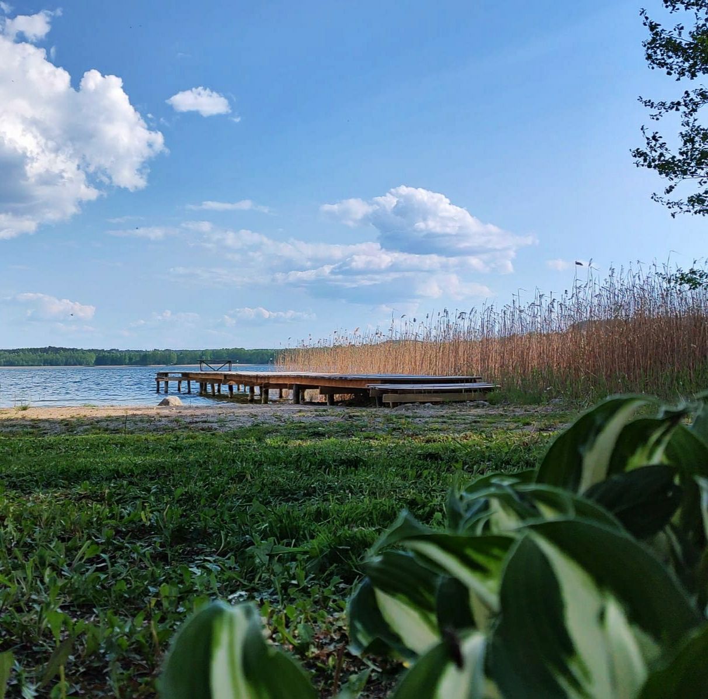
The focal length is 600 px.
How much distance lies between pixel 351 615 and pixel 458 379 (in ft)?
31.3

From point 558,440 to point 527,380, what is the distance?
9.08 meters

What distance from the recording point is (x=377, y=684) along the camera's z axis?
1.04 metres

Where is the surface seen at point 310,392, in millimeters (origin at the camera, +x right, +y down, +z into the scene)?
(-1128, 1113, 15438)

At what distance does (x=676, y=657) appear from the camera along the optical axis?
0.26m

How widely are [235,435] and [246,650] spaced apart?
448 cm

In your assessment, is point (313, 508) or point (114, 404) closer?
point (313, 508)

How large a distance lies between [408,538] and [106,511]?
1.96m

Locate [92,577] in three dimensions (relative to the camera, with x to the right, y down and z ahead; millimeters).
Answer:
(-646, 562, 1471)

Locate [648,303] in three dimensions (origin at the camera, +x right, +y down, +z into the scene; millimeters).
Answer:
(3842, -607, 7777)

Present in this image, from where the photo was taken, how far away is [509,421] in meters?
5.68

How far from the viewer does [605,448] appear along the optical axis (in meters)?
0.47

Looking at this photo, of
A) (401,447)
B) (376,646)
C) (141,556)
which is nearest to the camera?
(376,646)

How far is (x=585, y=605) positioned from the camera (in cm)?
30

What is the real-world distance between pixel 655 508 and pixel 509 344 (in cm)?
1002

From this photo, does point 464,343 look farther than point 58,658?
Yes

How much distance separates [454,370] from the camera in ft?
37.9

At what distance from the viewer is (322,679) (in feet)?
3.53

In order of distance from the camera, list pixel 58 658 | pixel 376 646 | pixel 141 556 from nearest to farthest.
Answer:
pixel 376 646 < pixel 58 658 < pixel 141 556

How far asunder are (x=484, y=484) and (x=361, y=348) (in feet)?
46.2

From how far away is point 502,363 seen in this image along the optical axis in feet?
33.1

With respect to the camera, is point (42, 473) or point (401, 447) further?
point (401, 447)

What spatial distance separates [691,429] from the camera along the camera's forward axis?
0.51 meters
